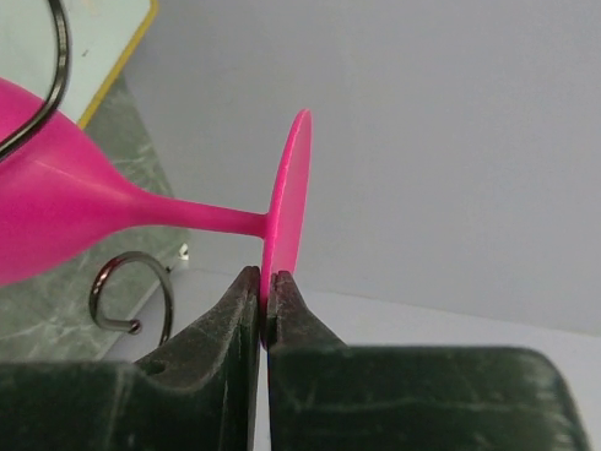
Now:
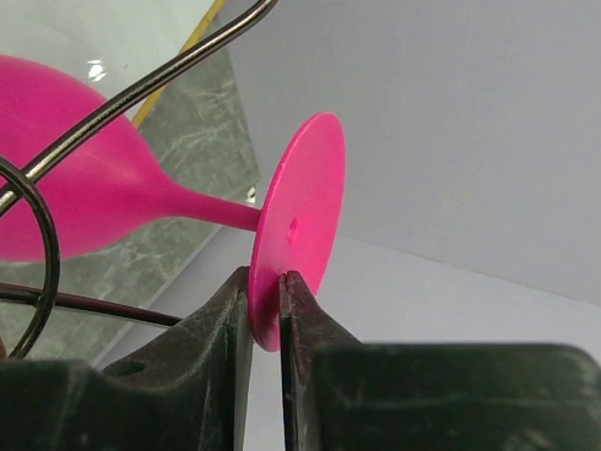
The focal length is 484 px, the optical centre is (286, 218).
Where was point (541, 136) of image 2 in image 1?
[436, 172]
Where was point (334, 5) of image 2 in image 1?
[231, 69]
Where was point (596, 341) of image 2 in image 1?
hidden
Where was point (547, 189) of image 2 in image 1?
[451, 219]
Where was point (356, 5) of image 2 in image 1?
[251, 67]
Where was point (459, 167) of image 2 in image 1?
[370, 207]
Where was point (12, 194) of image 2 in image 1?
moved
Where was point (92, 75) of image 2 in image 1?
out of view
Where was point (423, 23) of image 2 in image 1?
[314, 79]
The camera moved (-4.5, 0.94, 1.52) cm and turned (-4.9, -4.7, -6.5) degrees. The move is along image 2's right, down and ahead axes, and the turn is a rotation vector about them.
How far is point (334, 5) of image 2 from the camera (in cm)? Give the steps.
Same point in image 1: (231, 69)
Lens distortion: small
Corrected for the turn = (231, 69) rotated by (4.9, 4.7, 6.5) degrees = (290, 20)
Disparity in x = 290 - 334 = -44 px
Pixels from centre = 290 - 286 = 4 px
Depth = (focal length * move right - pixels from centre * move ahead) / disparity = (484 * (-4.5) - 4 * 1.52) / (-44) = (-2178 - 6.08) / (-44) = -2184.08 / (-44) = 49.6 cm
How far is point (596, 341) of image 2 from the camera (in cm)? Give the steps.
Same point in image 1: hidden, so can't triangulate
Estimated depth ~ 50.7 cm
